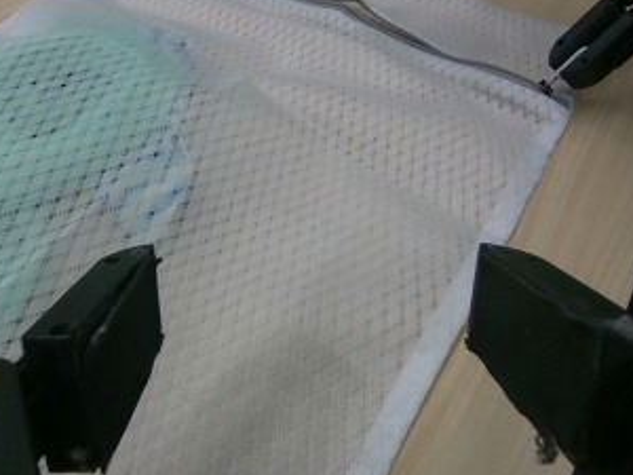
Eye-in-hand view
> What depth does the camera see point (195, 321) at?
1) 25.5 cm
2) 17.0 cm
2
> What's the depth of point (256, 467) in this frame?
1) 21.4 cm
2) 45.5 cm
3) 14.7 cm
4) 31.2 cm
3
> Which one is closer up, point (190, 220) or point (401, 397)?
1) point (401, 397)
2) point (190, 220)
1
